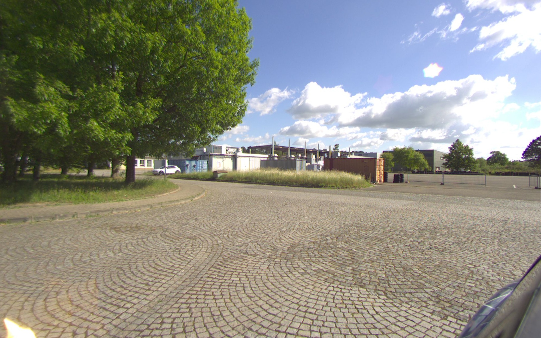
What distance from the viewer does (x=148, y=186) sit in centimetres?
1401

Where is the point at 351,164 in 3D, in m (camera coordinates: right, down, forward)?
(9.09, -0.17, 30.05)

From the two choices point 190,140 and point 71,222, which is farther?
point 190,140

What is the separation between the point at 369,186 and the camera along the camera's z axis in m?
23.4

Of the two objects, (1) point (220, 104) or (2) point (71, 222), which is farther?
(1) point (220, 104)

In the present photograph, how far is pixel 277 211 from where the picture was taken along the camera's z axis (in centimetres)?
928

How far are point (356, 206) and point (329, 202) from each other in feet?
4.38

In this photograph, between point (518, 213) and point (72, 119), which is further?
point (518, 213)

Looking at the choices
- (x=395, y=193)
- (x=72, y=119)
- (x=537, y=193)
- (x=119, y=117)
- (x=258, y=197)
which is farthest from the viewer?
(x=537, y=193)

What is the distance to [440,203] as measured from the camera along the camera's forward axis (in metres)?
12.0

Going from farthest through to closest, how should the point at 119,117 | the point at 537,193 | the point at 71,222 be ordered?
1. the point at 537,193
2. the point at 119,117
3. the point at 71,222

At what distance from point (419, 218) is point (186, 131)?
32.4 feet

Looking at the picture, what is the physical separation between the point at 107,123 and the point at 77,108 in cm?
100

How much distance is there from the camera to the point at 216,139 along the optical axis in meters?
17.6

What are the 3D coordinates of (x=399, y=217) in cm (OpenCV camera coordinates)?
(405, 151, 855)

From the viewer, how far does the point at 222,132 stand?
55.0 feet

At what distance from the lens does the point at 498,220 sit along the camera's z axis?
807 cm

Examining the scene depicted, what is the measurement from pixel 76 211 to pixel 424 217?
34.0ft

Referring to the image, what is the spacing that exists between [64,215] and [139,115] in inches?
157

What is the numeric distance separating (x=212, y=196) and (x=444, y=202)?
35.3 ft

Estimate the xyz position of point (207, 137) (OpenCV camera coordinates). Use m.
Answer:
(-3.51, -1.59, 16.44)

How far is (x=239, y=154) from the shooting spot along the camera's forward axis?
57946mm

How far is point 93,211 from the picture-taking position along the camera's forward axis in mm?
8490
